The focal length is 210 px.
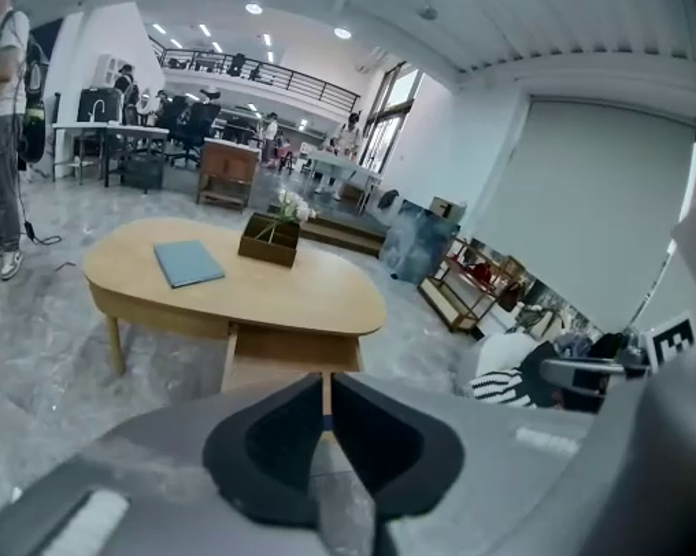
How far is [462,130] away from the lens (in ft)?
6.964

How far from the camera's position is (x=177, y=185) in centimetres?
204.5

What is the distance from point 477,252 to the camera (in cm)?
175.1

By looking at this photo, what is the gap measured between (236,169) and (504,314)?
2.984m

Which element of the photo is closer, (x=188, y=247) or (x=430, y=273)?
(x=188, y=247)

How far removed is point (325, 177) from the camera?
3.627 metres

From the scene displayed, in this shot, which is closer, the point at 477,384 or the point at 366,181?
the point at 477,384

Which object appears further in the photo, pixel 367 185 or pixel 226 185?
pixel 367 185

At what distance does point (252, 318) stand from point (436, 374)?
3.850 feet

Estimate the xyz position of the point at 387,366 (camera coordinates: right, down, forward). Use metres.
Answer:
(0.218, 0.485, 1.092)

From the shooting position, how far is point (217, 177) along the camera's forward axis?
6.142 ft

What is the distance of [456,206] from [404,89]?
406.7 cm

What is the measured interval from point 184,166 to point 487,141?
387.1 cm

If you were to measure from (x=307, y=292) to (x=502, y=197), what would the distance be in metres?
2.292

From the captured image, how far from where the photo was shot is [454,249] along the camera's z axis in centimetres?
218.1

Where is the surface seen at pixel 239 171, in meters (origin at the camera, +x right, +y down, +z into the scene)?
(-1.197, -1.187, 1.942)

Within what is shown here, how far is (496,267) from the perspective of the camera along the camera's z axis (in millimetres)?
1518

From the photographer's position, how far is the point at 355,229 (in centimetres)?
264.8

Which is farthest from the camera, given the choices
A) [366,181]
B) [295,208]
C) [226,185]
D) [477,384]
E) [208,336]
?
[366,181]

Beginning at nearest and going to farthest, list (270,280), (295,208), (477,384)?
(270,280), (295,208), (477,384)

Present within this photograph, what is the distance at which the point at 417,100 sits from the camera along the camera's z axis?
3005mm

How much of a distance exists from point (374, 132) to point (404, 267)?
4923mm

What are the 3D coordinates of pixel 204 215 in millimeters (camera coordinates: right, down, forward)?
(-1468, -640, 1780)
